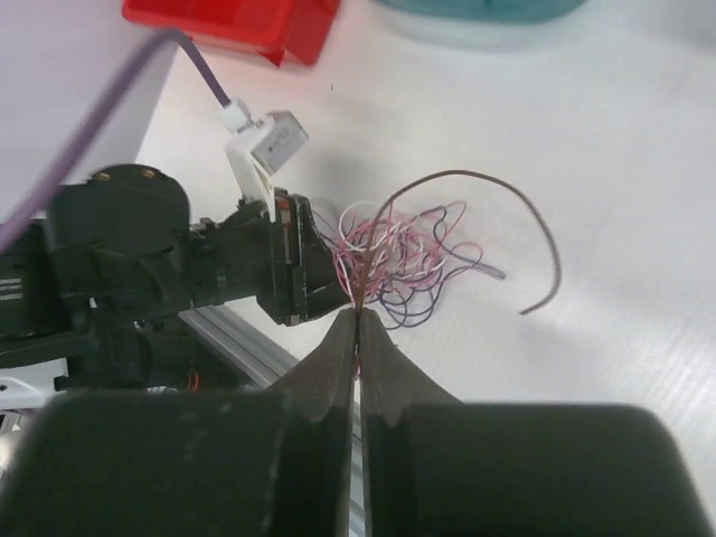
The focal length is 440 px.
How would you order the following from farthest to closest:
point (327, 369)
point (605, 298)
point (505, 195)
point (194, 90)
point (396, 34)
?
1. point (194, 90)
2. point (396, 34)
3. point (505, 195)
4. point (605, 298)
5. point (327, 369)

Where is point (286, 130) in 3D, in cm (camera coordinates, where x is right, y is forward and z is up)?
(-5.3, 29.1, 9.3)

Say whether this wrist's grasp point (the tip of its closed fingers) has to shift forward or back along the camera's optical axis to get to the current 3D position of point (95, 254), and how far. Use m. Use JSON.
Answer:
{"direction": "forward", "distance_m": 0.069}

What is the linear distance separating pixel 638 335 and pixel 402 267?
0.603ft

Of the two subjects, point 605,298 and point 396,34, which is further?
point 396,34

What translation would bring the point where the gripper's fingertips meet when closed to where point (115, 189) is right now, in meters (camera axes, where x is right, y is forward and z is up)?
(-0.124, 0.066, 0.057)

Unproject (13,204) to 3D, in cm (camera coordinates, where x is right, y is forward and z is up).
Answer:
(-48.2, 58.5, 8.8)

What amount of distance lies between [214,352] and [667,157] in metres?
0.46

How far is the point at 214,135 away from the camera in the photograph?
53.3 cm

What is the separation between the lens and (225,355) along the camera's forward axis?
0.48 m

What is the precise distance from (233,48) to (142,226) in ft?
1.22

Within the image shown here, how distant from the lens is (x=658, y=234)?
0.31 m

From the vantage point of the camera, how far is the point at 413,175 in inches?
15.87

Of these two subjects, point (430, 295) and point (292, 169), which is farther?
point (292, 169)

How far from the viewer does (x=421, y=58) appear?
41.6 centimetres

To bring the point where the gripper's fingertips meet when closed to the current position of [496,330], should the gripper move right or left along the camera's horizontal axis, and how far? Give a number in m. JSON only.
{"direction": "right", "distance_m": 0.105}

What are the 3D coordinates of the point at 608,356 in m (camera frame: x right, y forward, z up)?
(0.172, 0.311, -0.062)

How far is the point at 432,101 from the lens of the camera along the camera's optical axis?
405 millimetres

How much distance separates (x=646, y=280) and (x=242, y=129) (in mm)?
297

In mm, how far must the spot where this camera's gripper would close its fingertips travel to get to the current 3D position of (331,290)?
206

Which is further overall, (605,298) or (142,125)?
(142,125)

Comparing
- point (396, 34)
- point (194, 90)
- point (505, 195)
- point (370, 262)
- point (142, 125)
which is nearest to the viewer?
point (505, 195)

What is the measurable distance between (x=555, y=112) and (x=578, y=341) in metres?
0.18

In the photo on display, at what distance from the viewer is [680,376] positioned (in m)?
0.29

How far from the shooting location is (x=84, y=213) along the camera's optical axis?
208 mm

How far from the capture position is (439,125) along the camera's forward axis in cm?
39.8

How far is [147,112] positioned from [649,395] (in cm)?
67.7
